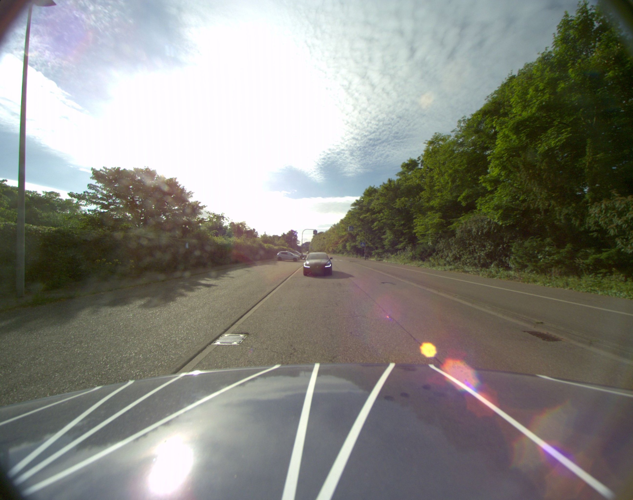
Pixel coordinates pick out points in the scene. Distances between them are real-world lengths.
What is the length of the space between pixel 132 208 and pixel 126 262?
12.8 m

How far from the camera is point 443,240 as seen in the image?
19.2 meters

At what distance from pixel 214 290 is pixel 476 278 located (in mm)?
14562

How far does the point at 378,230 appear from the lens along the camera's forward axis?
37520 mm

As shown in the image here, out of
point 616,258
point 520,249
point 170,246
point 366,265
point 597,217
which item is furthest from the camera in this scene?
point 366,265

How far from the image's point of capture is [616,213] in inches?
275

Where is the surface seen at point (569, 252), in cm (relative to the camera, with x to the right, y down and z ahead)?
(1169, 0, 1031)

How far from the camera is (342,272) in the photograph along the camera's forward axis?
1919 centimetres

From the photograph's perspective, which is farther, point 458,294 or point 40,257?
point 458,294

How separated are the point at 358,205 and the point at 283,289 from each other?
107ft

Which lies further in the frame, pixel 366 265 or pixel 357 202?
pixel 357 202

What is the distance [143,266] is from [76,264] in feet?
16.9

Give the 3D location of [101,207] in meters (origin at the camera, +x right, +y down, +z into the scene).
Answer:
(-19.08, -4.00, 19.61)

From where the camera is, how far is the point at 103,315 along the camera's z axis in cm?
563

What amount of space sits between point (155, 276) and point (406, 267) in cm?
2150

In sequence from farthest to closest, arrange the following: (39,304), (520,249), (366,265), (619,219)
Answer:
(366,265), (520,249), (619,219), (39,304)

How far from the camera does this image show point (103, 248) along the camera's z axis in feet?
30.1

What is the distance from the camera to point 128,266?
1045 cm

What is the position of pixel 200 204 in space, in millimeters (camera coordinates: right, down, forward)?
(-13554, -5487, 25654)

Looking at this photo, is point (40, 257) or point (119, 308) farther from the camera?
point (40, 257)

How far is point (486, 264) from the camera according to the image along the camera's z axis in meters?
14.3

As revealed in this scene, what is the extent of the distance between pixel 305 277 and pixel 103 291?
9.44 meters

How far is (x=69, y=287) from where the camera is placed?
25.6 feet
